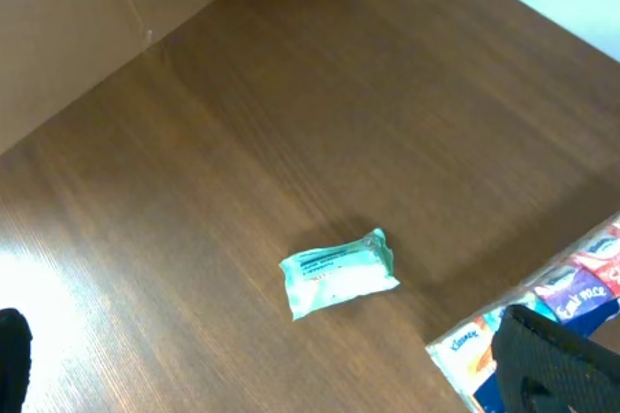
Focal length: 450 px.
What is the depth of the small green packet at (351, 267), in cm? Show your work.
Real span: about 11.6 cm
Endpoints: (287, 289), (392, 255)
Span in pixels = sqrt((392 - 287)^2 + (289 - 255)^2) = 110 px
Distance = focal length * real span / span in pixels = 450 * 11.6 / 110 = 47.5 cm
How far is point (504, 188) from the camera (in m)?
0.510
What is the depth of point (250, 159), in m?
0.559
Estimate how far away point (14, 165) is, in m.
0.593
